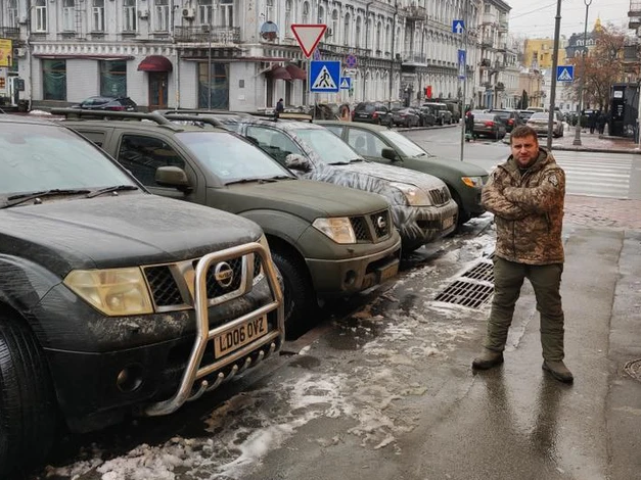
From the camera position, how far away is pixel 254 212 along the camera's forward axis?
21.5ft

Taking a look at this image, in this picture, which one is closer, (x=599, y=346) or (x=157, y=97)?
(x=599, y=346)

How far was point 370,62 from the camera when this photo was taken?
5845cm

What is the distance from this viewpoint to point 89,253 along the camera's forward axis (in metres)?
3.72

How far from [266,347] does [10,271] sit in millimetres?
1541

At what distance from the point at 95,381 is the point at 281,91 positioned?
144 feet

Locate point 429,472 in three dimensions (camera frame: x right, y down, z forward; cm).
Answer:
(57, 122, 404)

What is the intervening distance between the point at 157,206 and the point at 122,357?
136 cm

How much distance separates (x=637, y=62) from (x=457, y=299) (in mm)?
40170

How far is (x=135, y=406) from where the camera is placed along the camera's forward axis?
3868 millimetres

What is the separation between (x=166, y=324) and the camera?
3790 millimetres

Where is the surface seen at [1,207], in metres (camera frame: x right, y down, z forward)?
(-1.84, -0.19, 4.40)

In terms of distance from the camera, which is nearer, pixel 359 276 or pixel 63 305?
pixel 63 305

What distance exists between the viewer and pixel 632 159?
26.8m

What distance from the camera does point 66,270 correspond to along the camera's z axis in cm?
366

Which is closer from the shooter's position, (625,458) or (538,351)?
(625,458)

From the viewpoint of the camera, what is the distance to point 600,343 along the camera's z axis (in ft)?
20.8

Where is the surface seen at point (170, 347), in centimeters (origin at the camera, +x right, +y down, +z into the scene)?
(-75, 54, 381)

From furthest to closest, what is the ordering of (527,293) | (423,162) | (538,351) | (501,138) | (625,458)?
(501,138)
(423,162)
(527,293)
(538,351)
(625,458)

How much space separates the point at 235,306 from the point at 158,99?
44.3m

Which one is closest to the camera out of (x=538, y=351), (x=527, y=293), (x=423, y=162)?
(x=538, y=351)

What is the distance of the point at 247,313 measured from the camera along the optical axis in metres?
4.35

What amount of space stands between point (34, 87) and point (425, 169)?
1685 inches
